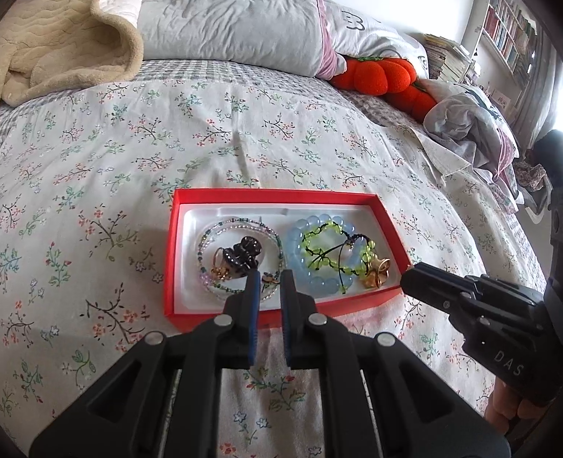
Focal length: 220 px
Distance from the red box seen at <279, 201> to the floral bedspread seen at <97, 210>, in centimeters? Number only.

18

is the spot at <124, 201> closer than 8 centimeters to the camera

No.

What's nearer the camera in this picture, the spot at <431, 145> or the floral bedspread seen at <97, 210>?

floral bedspread seen at <97, 210>

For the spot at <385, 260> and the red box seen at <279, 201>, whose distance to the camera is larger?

red box seen at <279, 201>

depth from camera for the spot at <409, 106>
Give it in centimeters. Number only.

64

